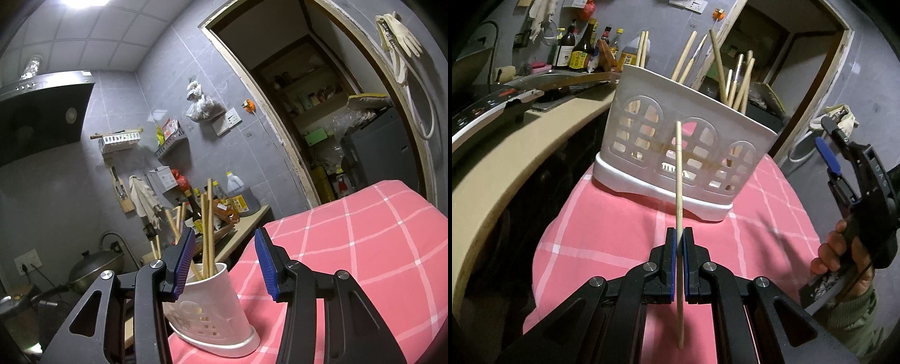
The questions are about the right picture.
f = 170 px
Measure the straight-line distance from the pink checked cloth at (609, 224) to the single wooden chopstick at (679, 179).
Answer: Around 8.5 centimetres.
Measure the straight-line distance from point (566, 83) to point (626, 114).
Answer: Around 31.9 centimetres.
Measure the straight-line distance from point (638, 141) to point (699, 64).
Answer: Around 79.7 centimetres.
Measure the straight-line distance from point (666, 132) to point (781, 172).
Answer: Around 50.7 centimetres.
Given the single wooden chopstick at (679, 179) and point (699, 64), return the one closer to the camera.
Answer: The single wooden chopstick at (679, 179) sits closer.
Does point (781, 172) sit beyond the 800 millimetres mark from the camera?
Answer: no
